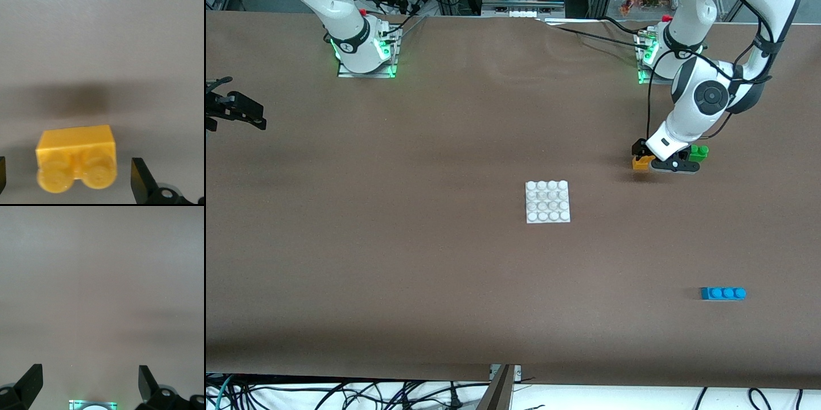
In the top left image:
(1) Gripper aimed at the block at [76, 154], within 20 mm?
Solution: yes
